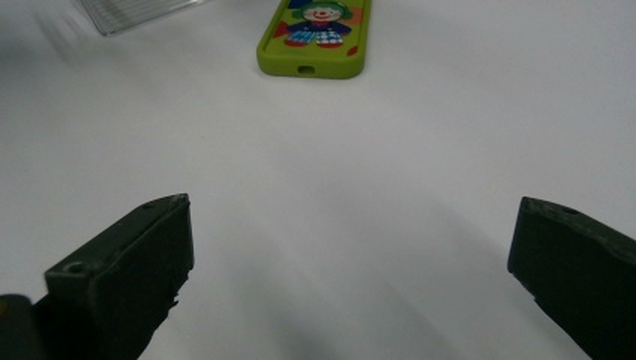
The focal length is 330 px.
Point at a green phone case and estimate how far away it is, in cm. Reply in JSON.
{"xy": [317, 38], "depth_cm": 23.6}
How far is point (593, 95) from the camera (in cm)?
19.9
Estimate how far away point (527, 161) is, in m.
0.169
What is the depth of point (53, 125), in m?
0.209
